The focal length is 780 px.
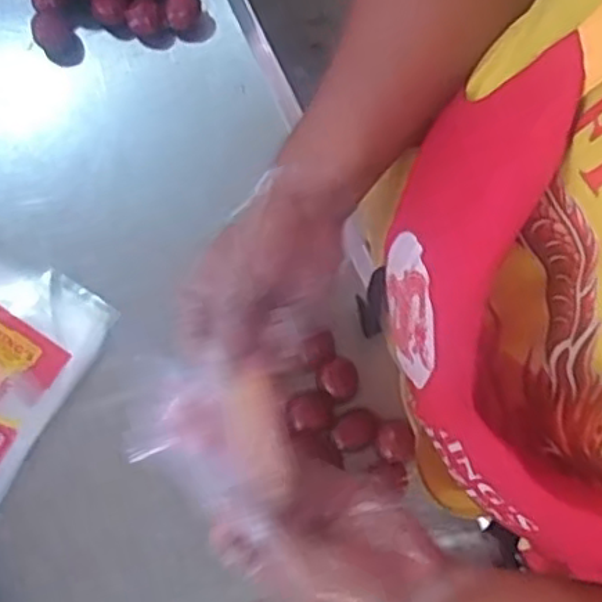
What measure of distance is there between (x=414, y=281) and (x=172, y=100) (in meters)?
0.38

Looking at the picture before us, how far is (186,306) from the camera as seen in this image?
52.2 cm

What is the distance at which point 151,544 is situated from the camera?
0.63m

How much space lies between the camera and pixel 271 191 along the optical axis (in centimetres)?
50.8

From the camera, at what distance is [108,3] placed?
0.69 metres

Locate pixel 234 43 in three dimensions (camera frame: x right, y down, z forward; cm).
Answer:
(-6.3, -24.3, 71.7)

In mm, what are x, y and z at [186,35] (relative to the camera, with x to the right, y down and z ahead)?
(-107, -248, 709)

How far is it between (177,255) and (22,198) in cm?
14.8

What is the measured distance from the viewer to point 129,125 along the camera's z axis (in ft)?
2.29

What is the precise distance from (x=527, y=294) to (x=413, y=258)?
0.335ft

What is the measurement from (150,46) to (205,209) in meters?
0.17

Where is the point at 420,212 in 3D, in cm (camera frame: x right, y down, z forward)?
(6.5, -5.0, 42.5)

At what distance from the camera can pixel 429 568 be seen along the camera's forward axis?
0.48 metres

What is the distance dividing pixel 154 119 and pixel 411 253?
36.6 cm

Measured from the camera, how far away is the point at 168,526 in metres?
0.63

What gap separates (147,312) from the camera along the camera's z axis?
0.66 metres

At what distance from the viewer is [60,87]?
2.310ft
